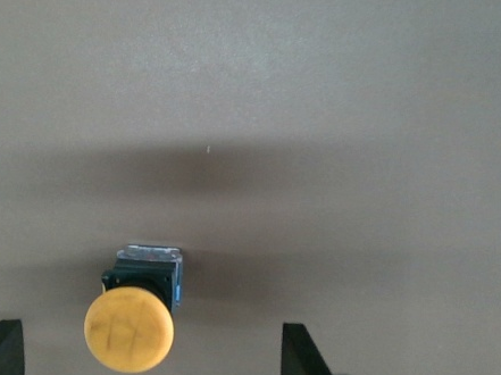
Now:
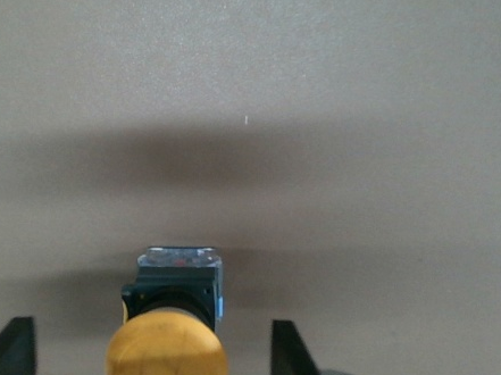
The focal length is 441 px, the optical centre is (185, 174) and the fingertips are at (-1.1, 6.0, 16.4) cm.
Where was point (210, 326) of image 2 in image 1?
[165, 303]
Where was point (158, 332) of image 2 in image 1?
[124, 301]
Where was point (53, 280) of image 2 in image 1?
[50, 267]
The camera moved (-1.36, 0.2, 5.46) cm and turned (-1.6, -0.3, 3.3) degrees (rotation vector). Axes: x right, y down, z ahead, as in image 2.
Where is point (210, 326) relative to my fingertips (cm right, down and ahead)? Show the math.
Match in image 1: (165, 303)
Lens distortion: small
Without the rotation = (165, 303) rotated by (1.6, 0.3, -3.3) degrees = (175, 291)
Shift in x = 175 - 210 = -35 px
Pixels from centre = 175 - 185 = -10 px
Depth = (focal length * move right - pixels from centre * move ahead) / shift = (441 * (-1.36) - (-10) * 5.46) / (-35) = (-599.76 - (-54.6)) / (-35) = -545.16 / (-35) = 15.6 cm
Right of the camera = (x - centre x) * depth / focal length = (210 - 185) * 15.6 / 441 = 0.9 cm
Down from the camera = (y - centre y) * depth / focal length = (326 - 174) * 15.6 / 441 = 5.4 cm
Offset = (right, down, depth) - fingertips = (0.9, 5.4, 15.6) - (-1.1, 6.0, 16.4) = (2.0, -0.6, -0.8) cm
Between the fingers? yes
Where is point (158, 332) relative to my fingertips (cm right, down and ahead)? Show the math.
Match in image 1: (124, 301)
Lens distortion: small
Without the rotation = (124, 301) rotated by (1.6, 0.3, -3.3) degrees = (134, 291)
Shift in y = 291 - 332 = -41 px
Pixels from centre = 291 - 174 = 117 px
Depth = (focal length * move down - pixels from centre * move ahead) / shift = (441 * 0.2 - 117 * 5.46) / (-41) = (88.2 - 638.82) / (-41) = -550.62 / (-41) = 13.4 cm
Right of the camera = (x - centre x) * depth / focal length = (158 - 185) * 13.4 / 441 = -0.8 cm
Down from the camera = (y - centre y) * depth / focal length = (332 - 174) * 13.4 / 441 = 4.8 cm
Offset = (right, down, depth) - fingertips = (-0.8, 4.8, 13.4) - (-1.1, 6.0, 16.4) = (0.3, -1.2, -3.0) cm
Between the fingers? maybe
